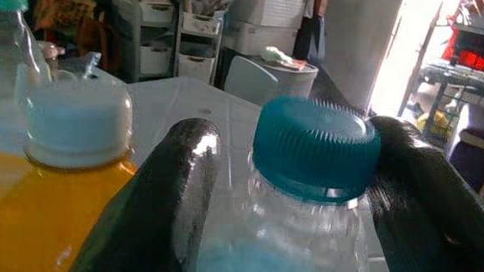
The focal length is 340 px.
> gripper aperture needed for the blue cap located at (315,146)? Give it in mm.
Around 30 mm
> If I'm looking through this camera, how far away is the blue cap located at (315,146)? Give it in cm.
Around 7.7 cm
